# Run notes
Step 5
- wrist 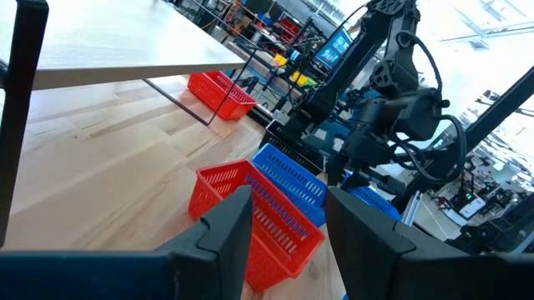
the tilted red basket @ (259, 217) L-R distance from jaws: 2.4 cm left
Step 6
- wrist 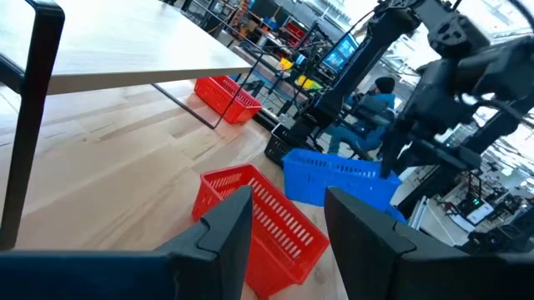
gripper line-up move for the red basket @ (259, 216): 2.4 cm left, then 15.9 cm down
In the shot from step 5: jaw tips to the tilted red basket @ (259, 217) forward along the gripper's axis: 22.9 cm
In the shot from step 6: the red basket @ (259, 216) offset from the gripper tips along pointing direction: 23.1 cm
